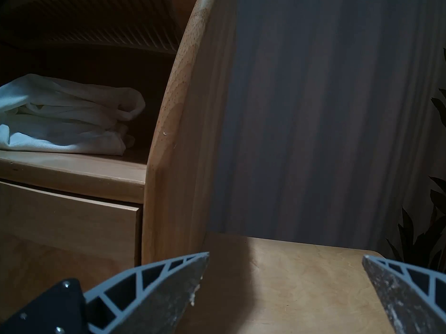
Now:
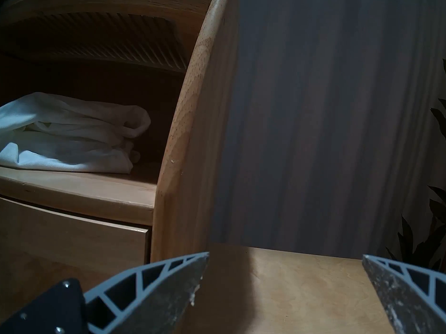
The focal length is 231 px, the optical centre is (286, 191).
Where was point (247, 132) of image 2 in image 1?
[246, 122]
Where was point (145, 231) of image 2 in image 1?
[136, 210]
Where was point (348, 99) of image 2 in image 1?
[348, 89]
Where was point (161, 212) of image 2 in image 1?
[152, 188]
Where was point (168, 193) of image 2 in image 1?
[160, 167]
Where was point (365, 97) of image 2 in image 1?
[365, 86]
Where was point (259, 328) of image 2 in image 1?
[259, 317]
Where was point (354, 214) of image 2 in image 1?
[354, 205]
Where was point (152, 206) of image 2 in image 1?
[143, 182]
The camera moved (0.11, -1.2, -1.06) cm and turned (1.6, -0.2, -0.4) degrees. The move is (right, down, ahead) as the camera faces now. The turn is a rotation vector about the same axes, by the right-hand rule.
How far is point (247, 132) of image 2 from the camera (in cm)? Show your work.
In image 1: (246, 122)
Lens distortion: small
With the camera's turn undone = (246, 122) rotated by (-1.6, 0.2, 0.4) degrees = (248, 129)
Parallax in y = 129 - 132 = -3 px, too small to triangulate
Depth by eye ≈ 99.5 cm
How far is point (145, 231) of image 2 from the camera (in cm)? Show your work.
In image 1: (136, 210)
Lens distortion: too large to triangulate
Depth by eye ≈ 14.4 cm
